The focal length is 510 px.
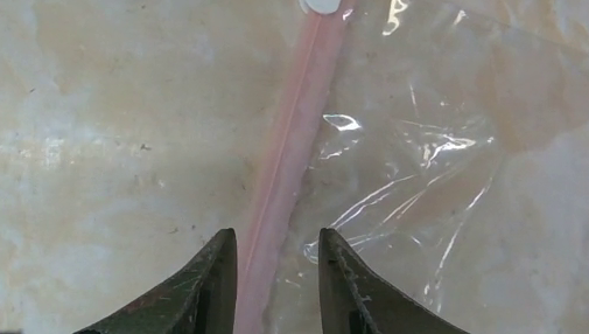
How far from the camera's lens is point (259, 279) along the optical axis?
18.2 cm

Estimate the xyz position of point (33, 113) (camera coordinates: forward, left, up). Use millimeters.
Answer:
(167, 87, 18)

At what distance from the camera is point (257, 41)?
0.606 ft

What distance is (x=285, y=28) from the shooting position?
7.37 inches

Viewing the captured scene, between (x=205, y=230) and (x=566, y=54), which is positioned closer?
(x=205, y=230)

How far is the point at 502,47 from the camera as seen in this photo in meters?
0.208

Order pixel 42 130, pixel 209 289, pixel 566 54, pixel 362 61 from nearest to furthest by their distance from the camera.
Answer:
pixel 209 289 → pixel 42 130 → pixel 362 61 → pixel 566 54

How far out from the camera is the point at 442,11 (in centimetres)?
20.2

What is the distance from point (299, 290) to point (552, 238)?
110mm

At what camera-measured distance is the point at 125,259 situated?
0.172 meters

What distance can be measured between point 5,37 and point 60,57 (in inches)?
0.71

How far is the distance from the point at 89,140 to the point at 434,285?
13.9 centimetres

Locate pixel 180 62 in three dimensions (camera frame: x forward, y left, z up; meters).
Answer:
(0.178, 0.040, 0.037)

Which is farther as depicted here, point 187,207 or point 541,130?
point 541,130

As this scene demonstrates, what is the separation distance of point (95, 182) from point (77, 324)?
0.156 ft

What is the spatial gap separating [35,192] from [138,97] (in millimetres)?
46

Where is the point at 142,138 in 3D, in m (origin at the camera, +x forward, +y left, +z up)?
(0.174, 0.052, 0.010)

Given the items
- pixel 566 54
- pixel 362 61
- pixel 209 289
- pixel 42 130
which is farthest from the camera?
pixel 566 54

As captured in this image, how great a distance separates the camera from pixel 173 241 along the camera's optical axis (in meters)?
0.176

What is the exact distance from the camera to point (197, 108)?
0.179 metres

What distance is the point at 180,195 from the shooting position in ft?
0.580

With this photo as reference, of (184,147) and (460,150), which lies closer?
(184,147)
